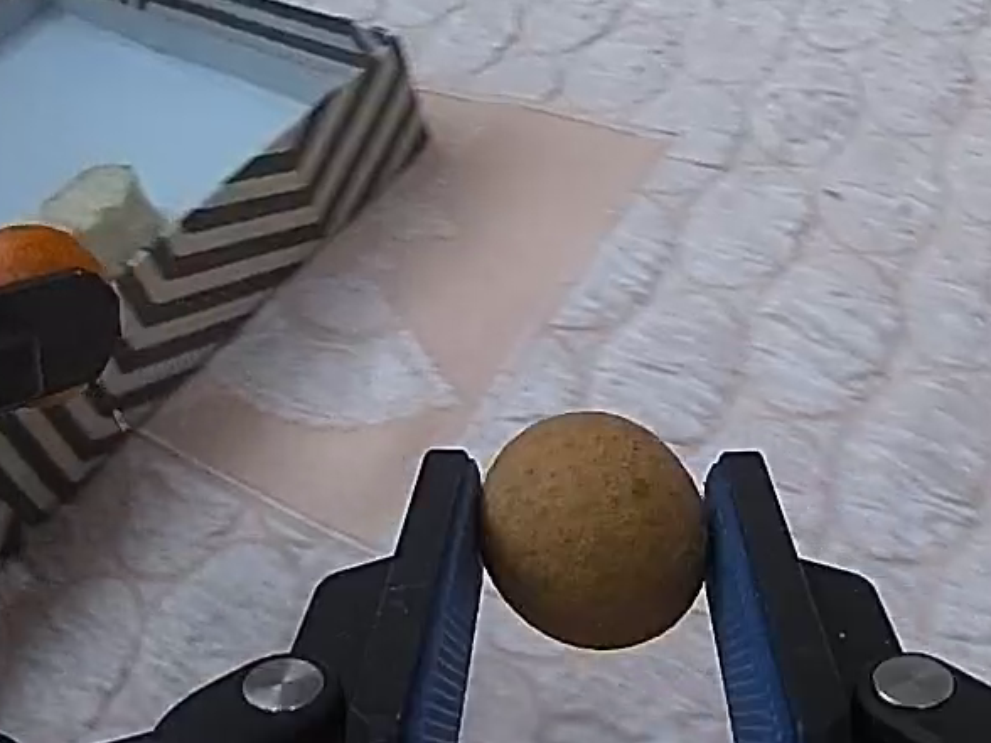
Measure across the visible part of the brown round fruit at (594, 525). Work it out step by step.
Physical size ≈ 2.6 cm
Edges: (594, 413), (594, 647)
Size in the image = 647 - 413 = 234 px
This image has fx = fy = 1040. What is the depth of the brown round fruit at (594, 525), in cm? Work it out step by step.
Distance from the camera = focal length · physical size / size in the image = 1040 · 2.6 / 234 = 11.6 cm
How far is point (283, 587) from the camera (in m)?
0.19
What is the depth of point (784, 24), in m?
0.30
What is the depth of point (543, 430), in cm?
11.7
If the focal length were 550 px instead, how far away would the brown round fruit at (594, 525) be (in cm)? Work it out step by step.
Distance from the camera = focal length · physical size / size in the image = 550 · 2.6 / 234 = 6.1 cm
